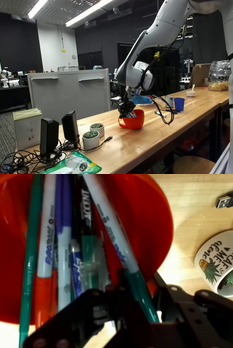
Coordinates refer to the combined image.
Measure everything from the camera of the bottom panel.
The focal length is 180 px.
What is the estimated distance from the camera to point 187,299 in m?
0.116

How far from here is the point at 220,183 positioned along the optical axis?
0.198 metres

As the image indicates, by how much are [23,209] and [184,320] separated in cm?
15.2

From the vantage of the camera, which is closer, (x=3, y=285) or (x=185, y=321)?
(x=185, y=321)

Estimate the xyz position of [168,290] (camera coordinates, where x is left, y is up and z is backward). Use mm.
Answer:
(-37, -21, -130)

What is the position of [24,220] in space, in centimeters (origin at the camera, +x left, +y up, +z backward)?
(8.4, 3.7, -15.7)

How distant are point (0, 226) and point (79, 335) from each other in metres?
0.121

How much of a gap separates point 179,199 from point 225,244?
0.088 meters

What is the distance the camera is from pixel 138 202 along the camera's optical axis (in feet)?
0.507

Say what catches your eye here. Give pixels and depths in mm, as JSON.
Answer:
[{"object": "green-capped marker", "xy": [112, 229], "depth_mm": 131}]

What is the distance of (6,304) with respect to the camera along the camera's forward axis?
141 millimetres

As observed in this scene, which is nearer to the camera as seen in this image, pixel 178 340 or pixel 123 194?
pixel 178 340

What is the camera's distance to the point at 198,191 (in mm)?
197

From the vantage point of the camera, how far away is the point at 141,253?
171 mm

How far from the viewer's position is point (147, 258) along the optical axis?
0.541ft

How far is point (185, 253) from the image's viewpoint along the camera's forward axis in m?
0.261

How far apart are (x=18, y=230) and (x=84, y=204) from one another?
0.074 metres

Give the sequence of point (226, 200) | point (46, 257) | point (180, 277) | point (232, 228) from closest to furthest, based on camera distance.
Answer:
point (46, 257)
point (226, 200)
point (232, 228)
point (180, 277)
